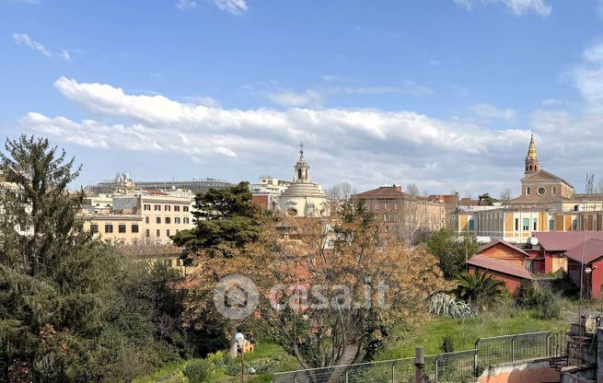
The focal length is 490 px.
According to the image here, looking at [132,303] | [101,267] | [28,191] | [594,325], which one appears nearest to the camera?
[594,325]

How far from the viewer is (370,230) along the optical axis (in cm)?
1342

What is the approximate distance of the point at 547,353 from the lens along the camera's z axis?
13.0 meters

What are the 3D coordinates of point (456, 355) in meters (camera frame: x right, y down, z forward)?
(3.73, 3.96, 11.70)

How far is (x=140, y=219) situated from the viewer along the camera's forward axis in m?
54.7

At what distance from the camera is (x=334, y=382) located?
1086 cm

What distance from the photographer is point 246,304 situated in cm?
1399

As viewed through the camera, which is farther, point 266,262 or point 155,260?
point 155,260

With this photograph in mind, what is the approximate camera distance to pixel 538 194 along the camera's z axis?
55.8 metres

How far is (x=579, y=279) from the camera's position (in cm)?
2164

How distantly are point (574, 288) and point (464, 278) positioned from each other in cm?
539

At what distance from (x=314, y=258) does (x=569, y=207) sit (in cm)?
4598

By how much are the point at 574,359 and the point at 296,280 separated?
7.17 m

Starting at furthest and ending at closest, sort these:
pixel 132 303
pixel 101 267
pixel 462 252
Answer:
pixel 462 252
pixel 132 303
pixel 101 267

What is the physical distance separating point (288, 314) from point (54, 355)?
21.9ft

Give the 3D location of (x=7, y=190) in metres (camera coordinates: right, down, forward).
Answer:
(-8.44, -0.04, 13.95)

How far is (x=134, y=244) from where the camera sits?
39250 mm

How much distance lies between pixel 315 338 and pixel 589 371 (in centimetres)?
658

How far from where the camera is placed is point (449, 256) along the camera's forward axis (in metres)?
24.2

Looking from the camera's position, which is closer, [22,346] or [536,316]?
[22,346]

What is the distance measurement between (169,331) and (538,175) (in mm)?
49321

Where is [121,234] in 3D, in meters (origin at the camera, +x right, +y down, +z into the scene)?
(-19.45, 4.61, 52.34)

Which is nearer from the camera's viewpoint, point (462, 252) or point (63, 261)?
point (63, 261)
